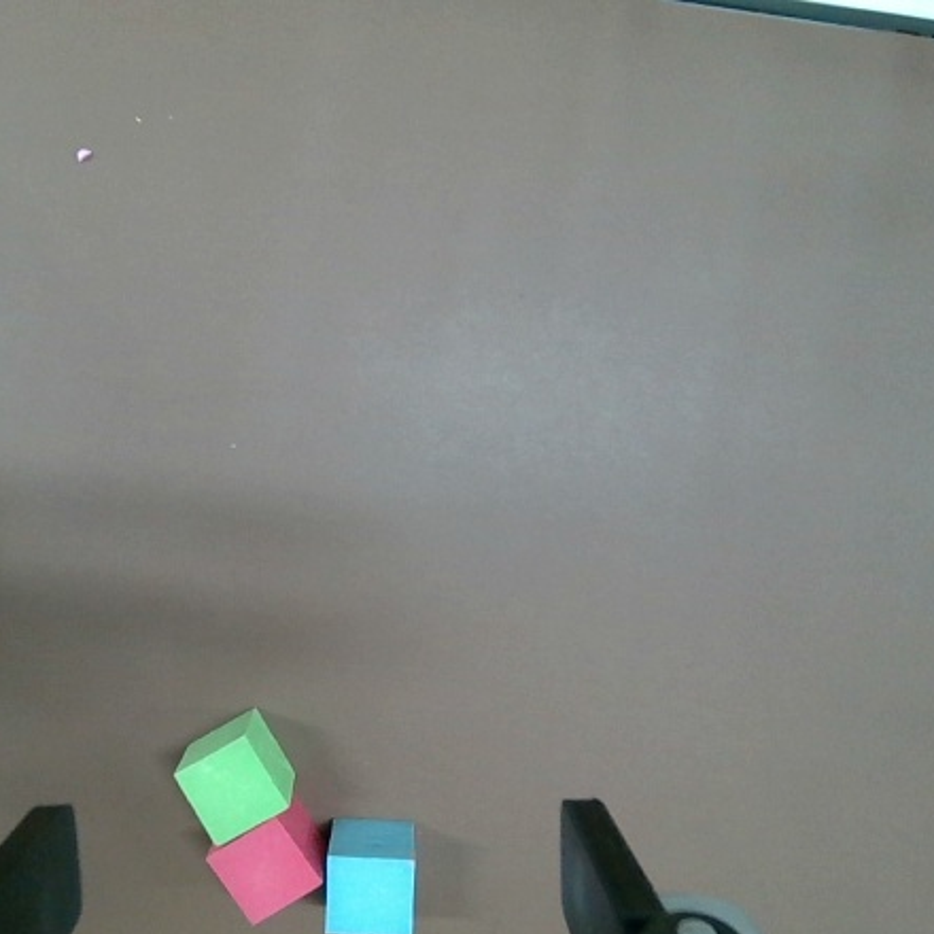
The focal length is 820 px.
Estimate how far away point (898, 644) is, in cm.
60.8
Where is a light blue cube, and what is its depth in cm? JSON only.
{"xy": [368, 875], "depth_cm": 57.2}
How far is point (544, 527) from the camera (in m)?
0.603
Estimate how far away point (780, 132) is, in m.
0.577
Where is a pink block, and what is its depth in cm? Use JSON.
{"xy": [270, 869], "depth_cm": 56.9}
